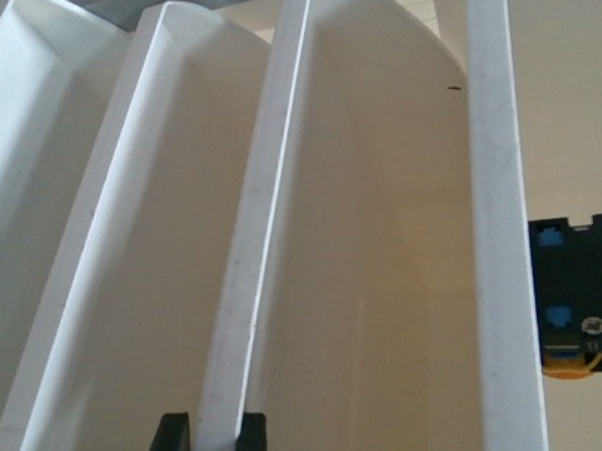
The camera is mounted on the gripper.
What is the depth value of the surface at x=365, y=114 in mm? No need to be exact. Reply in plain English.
The depth of the surface at x=365, y=114 is 257 millimetres.

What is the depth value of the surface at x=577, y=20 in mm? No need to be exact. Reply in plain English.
The depth of the surface at x=577, y=20 is 236 millimetres.

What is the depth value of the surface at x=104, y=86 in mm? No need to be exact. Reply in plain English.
The depth of the surface at x=104, y=86 is 270 millimetres.

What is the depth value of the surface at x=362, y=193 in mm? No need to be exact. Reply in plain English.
The depth of the surface at x=362, y=193 is 266 millimetres.

